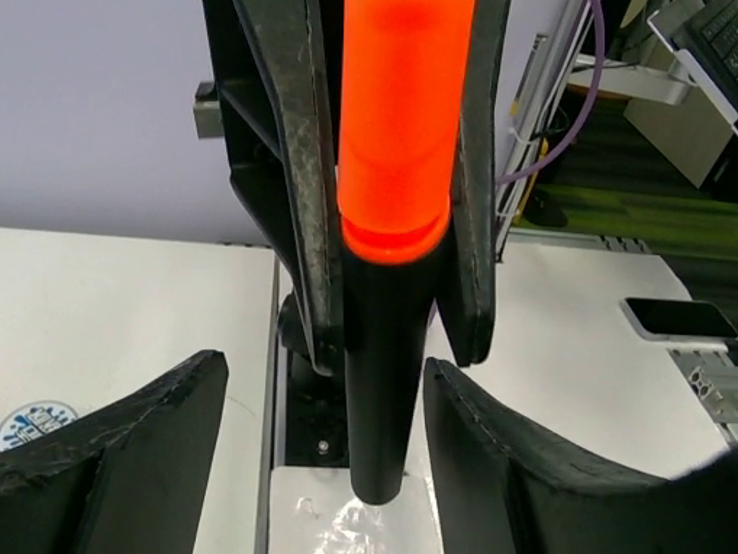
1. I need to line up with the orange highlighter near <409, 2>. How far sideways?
Right 1.3 cm
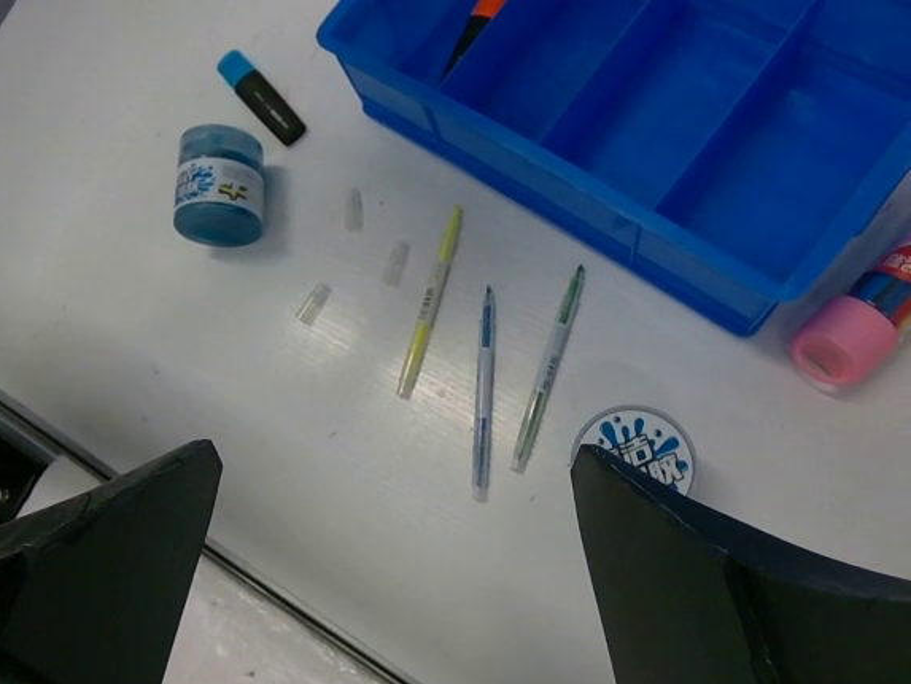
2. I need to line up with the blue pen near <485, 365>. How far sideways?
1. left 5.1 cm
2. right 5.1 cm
2
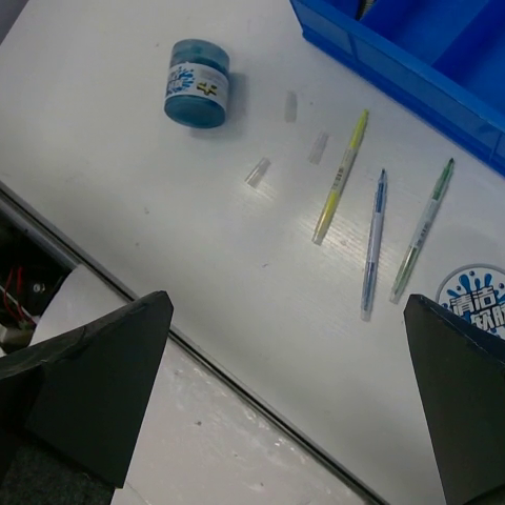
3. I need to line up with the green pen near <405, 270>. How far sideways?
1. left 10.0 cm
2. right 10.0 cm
2
